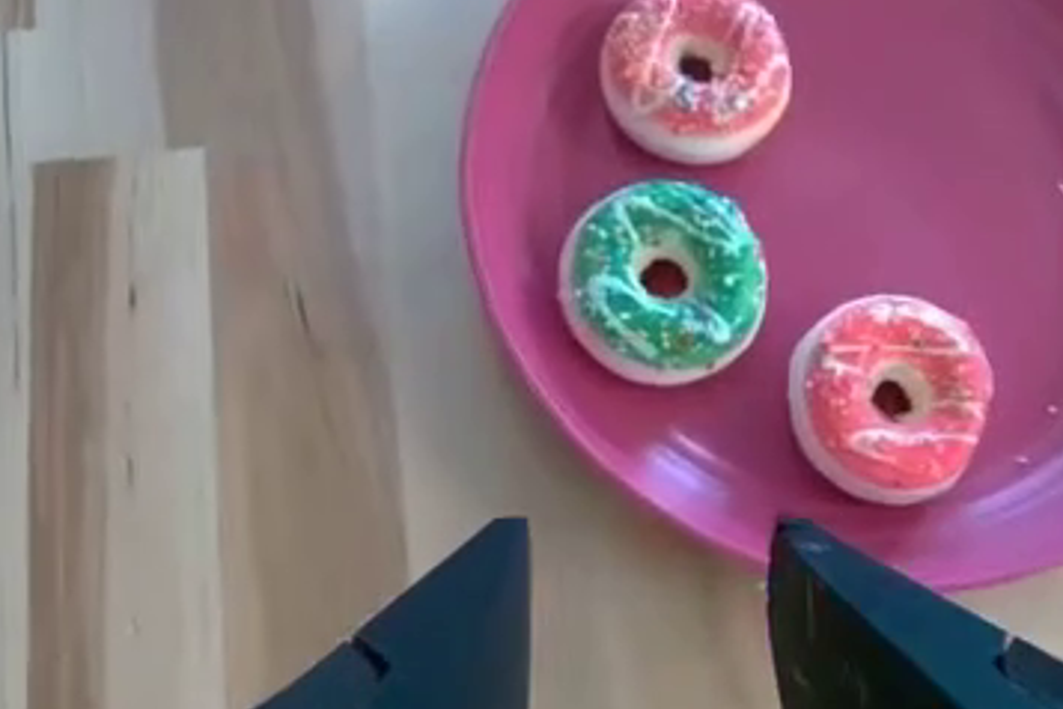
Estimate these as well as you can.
Input: Would the green-frosted donut at (x=659, y=221) go between two walls 9 cm apart?
Output: Yes.
Input: Depth of the pink-frosted donut at (x=692, y=70) from the viewer? Round it.
Output: Approximately 26 cm.
Input: Give me the range from the camera to the red-pink plate. Round it.
Output: Approximately 26 cm.
